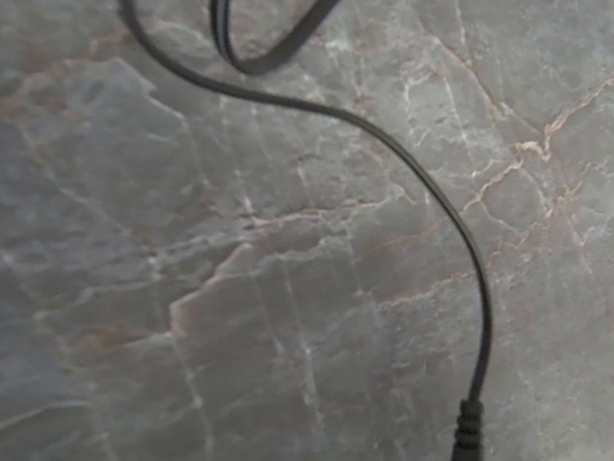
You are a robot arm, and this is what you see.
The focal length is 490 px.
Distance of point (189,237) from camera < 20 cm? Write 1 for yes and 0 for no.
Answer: 1
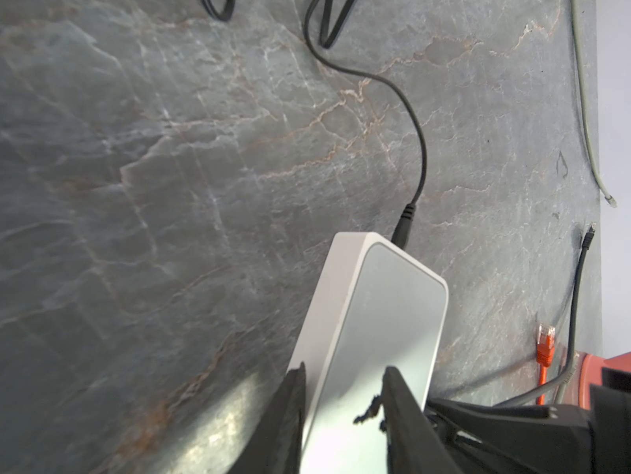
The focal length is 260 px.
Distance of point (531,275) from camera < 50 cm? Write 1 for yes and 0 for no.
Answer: 1
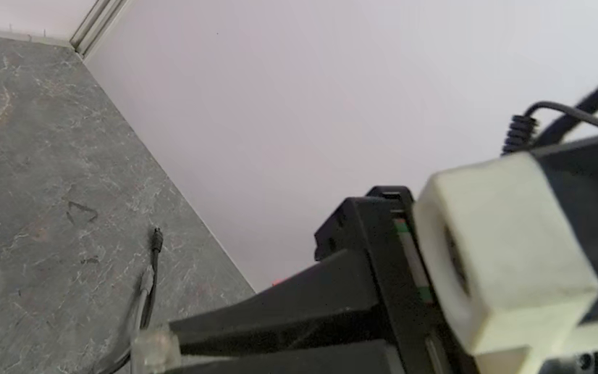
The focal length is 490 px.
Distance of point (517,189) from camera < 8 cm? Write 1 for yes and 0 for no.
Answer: 0
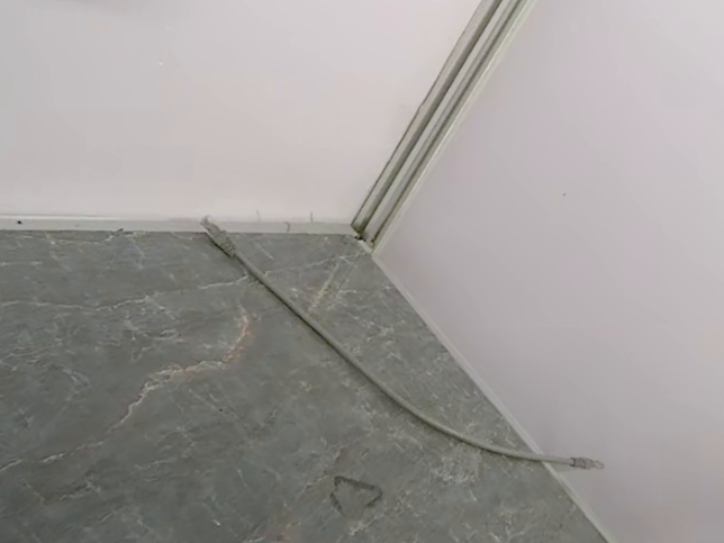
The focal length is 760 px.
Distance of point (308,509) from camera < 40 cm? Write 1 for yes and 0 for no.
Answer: 0
